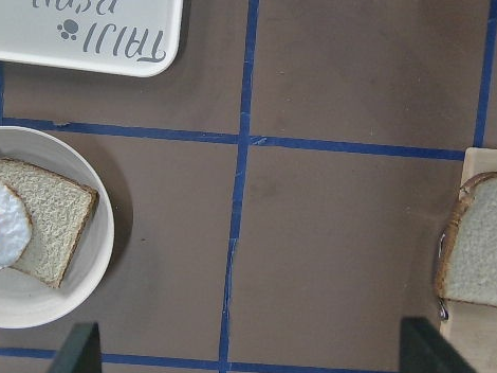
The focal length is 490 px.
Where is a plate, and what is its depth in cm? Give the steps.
Pixel: (7, 298)
Edges: (10, 126), (10, 327)
Size in the image = 327 - 126 = 201 px
True size ≈ 20.0 cm
Distance = focal length × true size / size in the image = 490 × 20.0 / 201 = 48.8 cm
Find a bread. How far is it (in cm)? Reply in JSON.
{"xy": [494, 253], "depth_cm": 49.3}
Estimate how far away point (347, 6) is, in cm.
48.5
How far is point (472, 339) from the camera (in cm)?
50.8
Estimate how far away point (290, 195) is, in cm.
50.3
